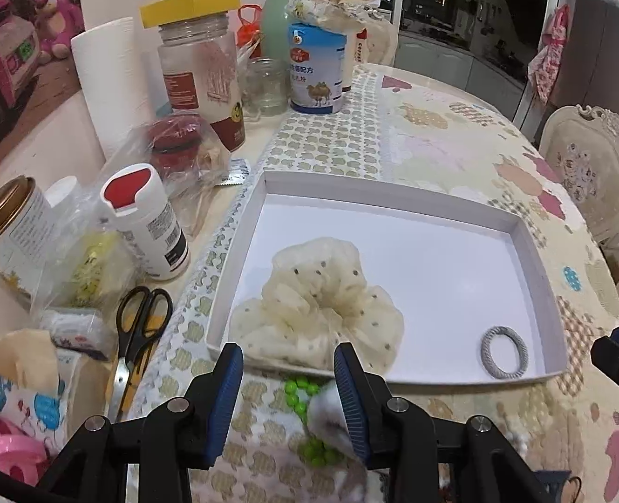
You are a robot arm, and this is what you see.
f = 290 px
At which pixel can you see a white shallow tray, and how far away, in mm? (x=383, y=195), 321mm
I'm trying to figure out if the spot at (x=188, y=248) or the cream dotted scrunchie is closer to the camera. Which? The cream dotted scrunchie.
distance from camera to the spot at (x=192, y=135)? Approximately 292mm.
